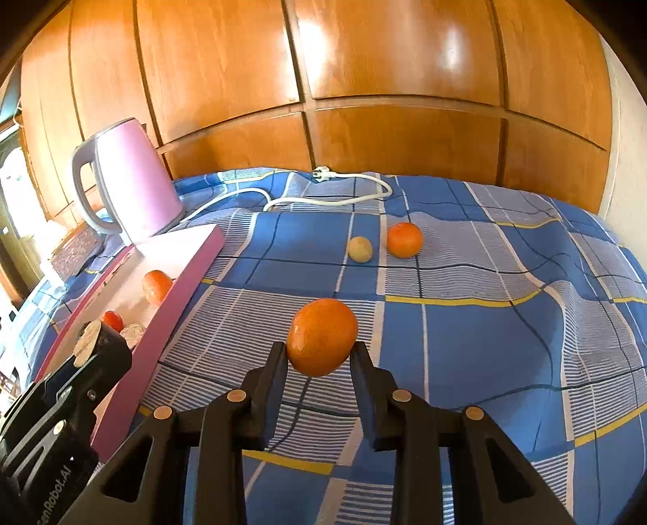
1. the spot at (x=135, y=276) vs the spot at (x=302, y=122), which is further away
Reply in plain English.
Of the spot at (x=135, y=276) and the spot at (x=302, y=122), the one with the larger depth is the spot at (x=302, y=122).
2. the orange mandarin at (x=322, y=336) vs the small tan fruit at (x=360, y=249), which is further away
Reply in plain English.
Of the orange mandarin at (x=322, y=336) and the small tan fruit at (x=360, y=249), the one with the larger depth is the small tan fruit.
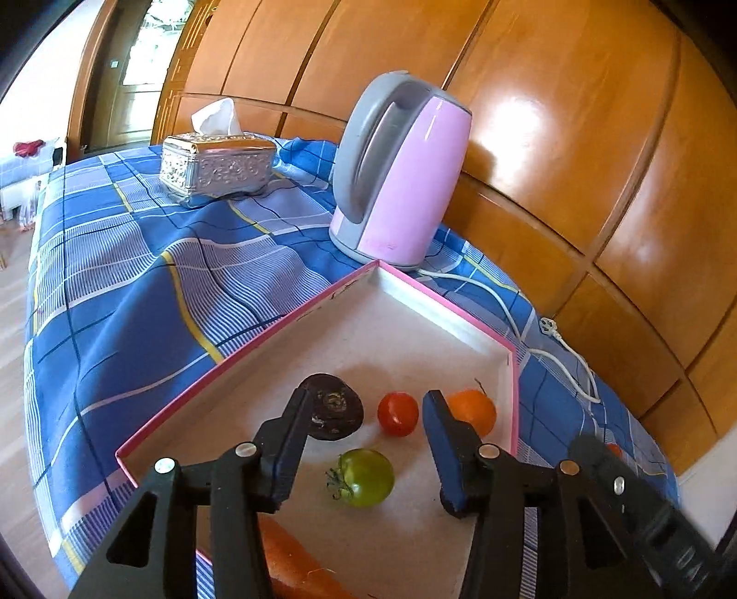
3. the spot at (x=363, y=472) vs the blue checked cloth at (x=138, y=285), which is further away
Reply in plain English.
Of the spot at (x=363, y=472) and the blue checked cloth at (x=138, y=285), the one with the larger depth is the blue checked cloth at (x=138, y=285).
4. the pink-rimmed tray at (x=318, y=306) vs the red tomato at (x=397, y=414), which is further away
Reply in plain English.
Of the pink-rimmed tray at (x=318, y=306) and the red tomato at (x=397, y=414), the one with the larger depth is the pink-rimmed tray.
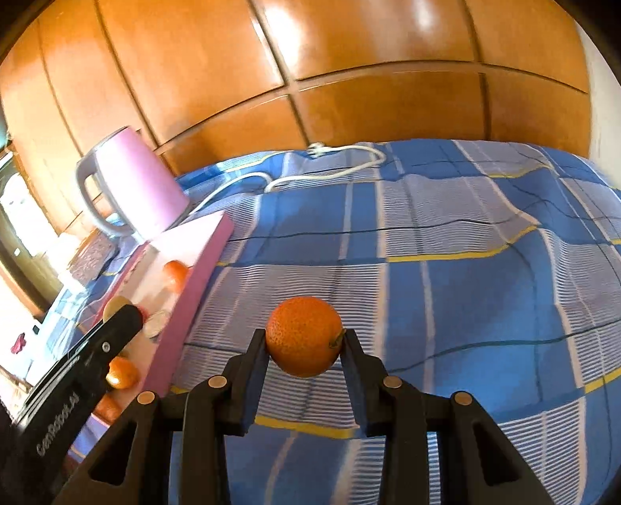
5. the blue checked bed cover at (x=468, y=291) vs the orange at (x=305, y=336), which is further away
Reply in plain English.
Of the blue checked bed cover at (x=468, y=291) and the orange at (x=305, y=336), the one with the larger depth is the blue checked bed cover.
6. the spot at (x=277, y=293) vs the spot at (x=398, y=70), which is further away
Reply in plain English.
Of the spot at (x=277, y=293) and the spot at (x=398, y=70), the one with the larger depth is the spot at (x=398, y=70).
